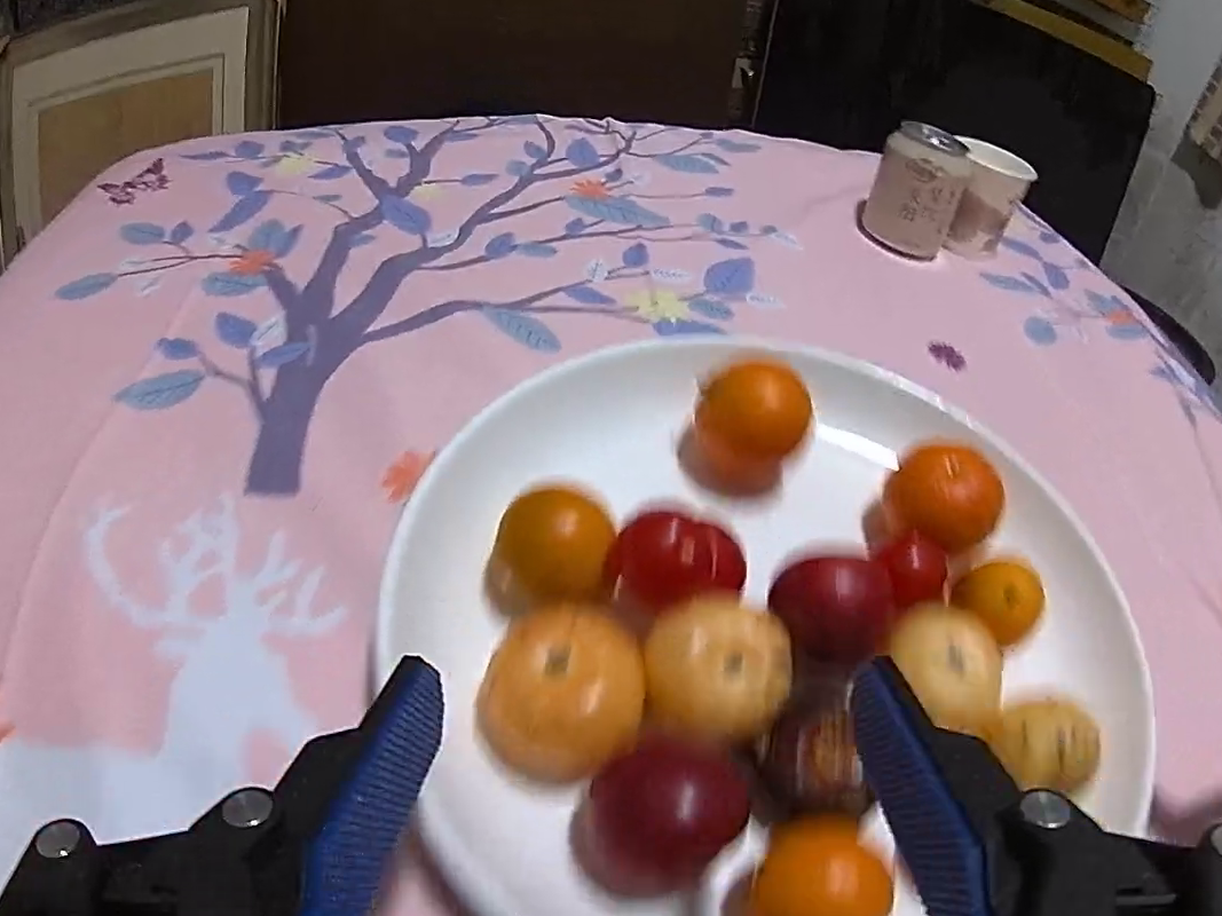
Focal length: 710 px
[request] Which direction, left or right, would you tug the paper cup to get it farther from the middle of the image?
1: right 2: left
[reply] 1
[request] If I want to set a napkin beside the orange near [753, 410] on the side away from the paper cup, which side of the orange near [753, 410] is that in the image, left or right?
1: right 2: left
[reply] 2
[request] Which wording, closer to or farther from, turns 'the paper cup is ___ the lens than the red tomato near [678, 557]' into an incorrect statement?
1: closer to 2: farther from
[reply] 1
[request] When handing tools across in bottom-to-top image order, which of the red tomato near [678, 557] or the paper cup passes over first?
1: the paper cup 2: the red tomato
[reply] 2
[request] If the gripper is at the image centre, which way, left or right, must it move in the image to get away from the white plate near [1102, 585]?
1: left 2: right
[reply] 1
